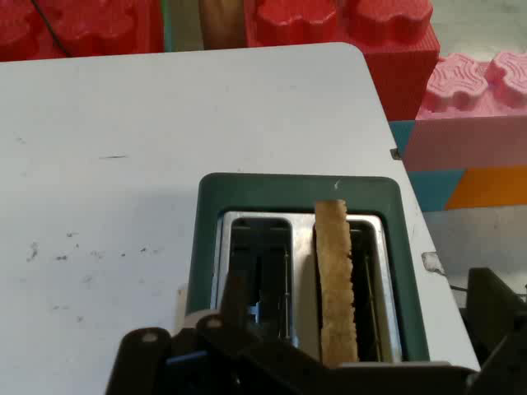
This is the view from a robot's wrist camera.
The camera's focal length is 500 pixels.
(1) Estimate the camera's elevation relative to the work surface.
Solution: ~41.0 centimeters
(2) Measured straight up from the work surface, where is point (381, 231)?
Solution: ~16.1 centimeters
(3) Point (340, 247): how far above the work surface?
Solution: ~21.5 centimeters
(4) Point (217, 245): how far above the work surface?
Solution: ~15.8 centimeters
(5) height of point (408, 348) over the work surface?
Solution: ~16.3 centimeters
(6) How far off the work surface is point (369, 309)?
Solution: ~14.4 centimeters
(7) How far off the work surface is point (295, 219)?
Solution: ~16.5 centimeters
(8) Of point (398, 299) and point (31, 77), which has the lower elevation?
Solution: Point (31, 77)
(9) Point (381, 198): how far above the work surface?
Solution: ~16.5 centimeters
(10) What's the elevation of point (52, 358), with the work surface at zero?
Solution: ~0.0 centimeters
